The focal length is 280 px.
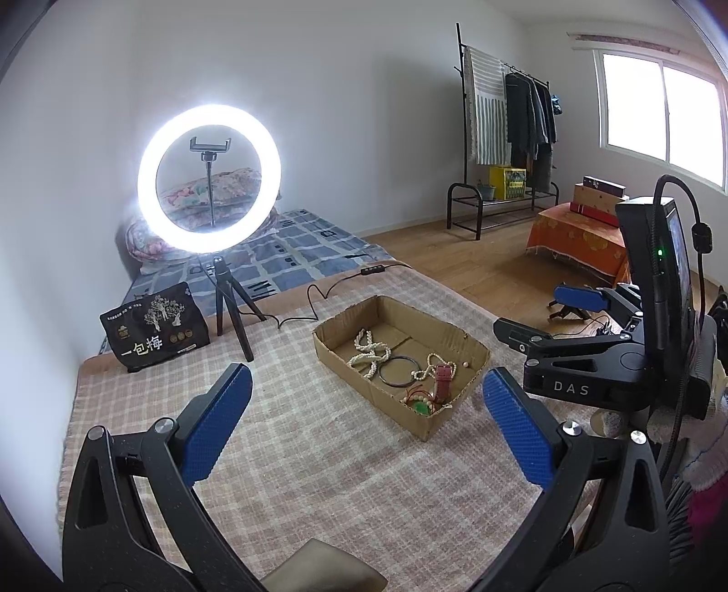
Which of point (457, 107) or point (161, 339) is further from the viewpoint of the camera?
point (457, 107)

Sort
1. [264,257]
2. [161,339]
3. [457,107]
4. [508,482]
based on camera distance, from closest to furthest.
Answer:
[508,482], [161,339], [264,257], [457,107]

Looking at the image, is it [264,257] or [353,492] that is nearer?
[353,492]

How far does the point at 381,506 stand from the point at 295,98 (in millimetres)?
1870

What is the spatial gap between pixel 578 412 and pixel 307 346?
1.664 ft

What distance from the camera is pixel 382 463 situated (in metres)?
0.310

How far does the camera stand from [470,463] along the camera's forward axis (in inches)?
11.47

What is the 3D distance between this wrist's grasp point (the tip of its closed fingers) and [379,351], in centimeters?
37.5

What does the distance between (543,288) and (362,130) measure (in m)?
1.497

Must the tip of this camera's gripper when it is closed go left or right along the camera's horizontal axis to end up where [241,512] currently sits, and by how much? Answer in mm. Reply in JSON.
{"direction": "left", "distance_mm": 153}

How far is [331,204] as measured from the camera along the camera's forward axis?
1.837 meters

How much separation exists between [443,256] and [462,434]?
57.22 inches

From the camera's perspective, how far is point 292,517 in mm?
241

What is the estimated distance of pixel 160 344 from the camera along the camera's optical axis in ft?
1.550

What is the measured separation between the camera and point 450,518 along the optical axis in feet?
0.752

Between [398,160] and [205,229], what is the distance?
1.795m

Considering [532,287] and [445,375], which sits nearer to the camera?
[445,375]

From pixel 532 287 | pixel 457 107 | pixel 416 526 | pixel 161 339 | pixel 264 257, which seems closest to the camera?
pixel 416 526

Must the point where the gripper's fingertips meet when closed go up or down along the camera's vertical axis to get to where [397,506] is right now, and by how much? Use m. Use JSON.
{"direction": "down", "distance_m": 0.223}

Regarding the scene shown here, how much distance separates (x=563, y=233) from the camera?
1.352m

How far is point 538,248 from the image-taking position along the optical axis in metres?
1.546

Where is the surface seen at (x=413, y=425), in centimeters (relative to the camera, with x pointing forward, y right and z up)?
(33.5, 6.4, -18.2)

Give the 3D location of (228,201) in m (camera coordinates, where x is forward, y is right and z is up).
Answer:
(1.050, -0.578, 0.364)

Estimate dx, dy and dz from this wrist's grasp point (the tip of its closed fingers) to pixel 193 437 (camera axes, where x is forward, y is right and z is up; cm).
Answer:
(-6.4, -5.4, -1.2)

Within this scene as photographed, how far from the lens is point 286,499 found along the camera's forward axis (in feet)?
0.859

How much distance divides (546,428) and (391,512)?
28.3 cm

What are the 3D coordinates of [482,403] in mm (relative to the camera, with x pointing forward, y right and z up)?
(378, 179, -179)
